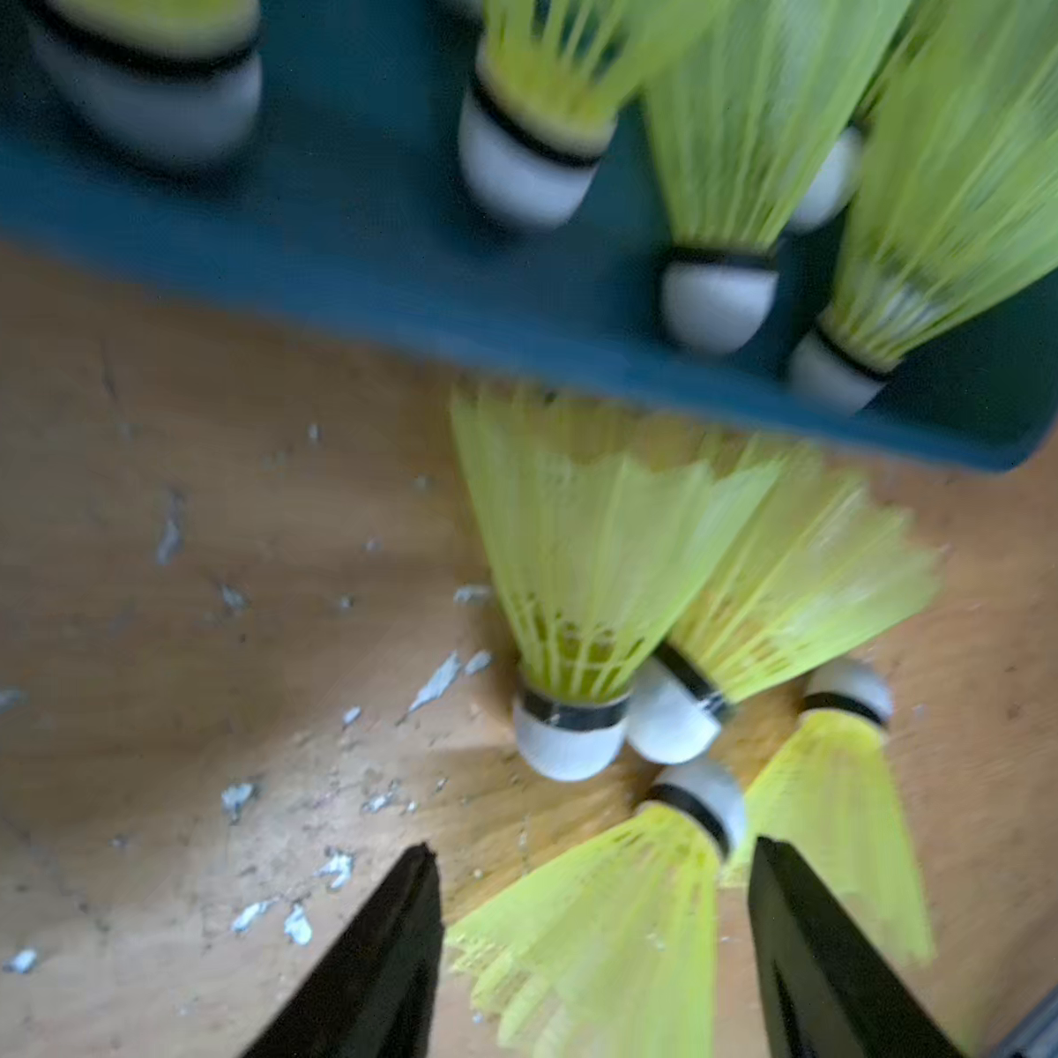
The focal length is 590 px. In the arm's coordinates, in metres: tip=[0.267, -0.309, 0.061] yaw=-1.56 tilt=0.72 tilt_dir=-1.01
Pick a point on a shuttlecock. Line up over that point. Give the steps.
Shuttlecock: at (586, 949)
Going straight down, the gripper lands at: (451, 748)
Error right in the image ≈ 0.022 m
Error up in the image ≈ -0.042 m
Image right, in the arm's axes = (cos(yaw), sin(yaw)) = (cos(-1.56), sin(-1.56)) = (0.011, -1.000)
Image up, in the arm's axes = (-sin(yaw), cos(yaw)) = (1.000, 0.011)
Move = error right × image right + error up × image up = 0.022 × (0.011, -1.000) + (-0.042) × (1.000, 0.011) = (-0.042, -0.022) m
Goal = tip + move = (0.267, -0.309) + (-0.042, -0.022) = (0.225, -0.331) m
Length of the move = √((-0.042)² + (-0.022)²) = 0.047 m
Already lined up (within 0.02 m)? 0.047 ≥ 0.02, so no
